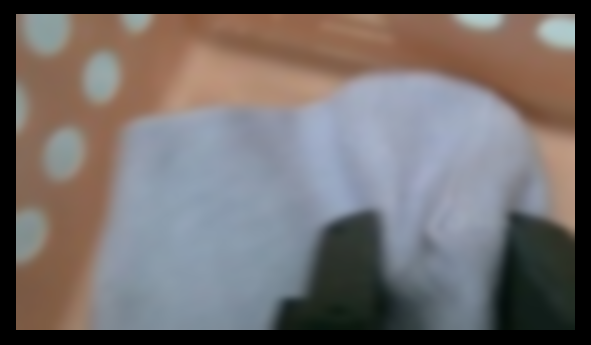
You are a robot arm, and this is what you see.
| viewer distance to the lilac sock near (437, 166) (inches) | 3.4 |
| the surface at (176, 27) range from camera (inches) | 5.2 |
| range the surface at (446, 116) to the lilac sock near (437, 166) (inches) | 0.4 |
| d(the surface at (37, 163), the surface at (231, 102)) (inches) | 1.6 |
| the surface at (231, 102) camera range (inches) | 5.3 |
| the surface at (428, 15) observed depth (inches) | 4.4 |
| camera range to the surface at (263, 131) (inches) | 3.7 |
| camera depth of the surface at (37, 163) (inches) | 4.2 |
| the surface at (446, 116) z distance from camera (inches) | 3.7 |
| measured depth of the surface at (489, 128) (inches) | 3.6 |
